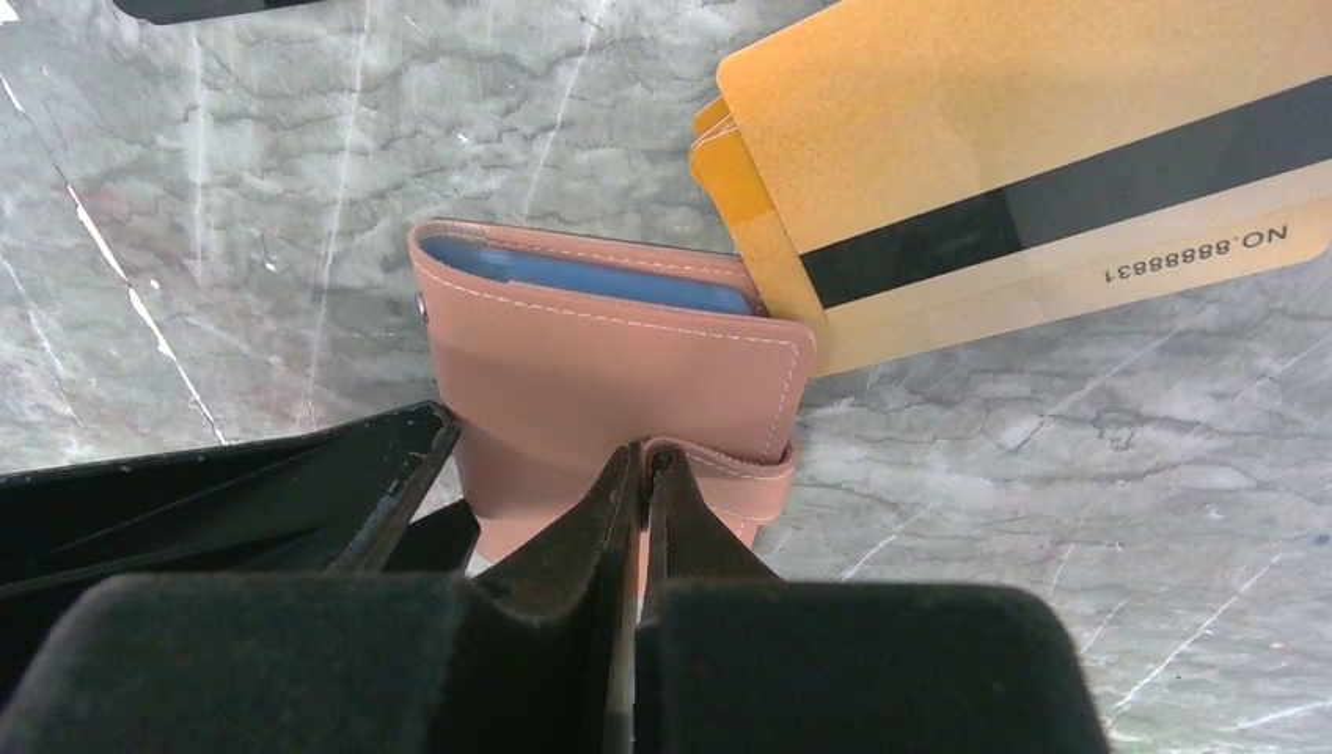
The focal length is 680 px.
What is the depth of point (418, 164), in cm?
12.8
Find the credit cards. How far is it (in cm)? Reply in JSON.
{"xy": [1021, 157], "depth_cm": 10.2}
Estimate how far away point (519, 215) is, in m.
0.132
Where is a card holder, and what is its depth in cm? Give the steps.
Position in the image: (613, 377)
Edges: (440, 392), (813, 367)
Apparent span = √((813 - 440)² + (392 - 367)²) = 374 px
Physical span ≈ 8.3 cm
Distance = focal length × physical span / apparent span = 680 × 8.3 / 374 = 15.1 cm
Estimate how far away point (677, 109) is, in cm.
11.3
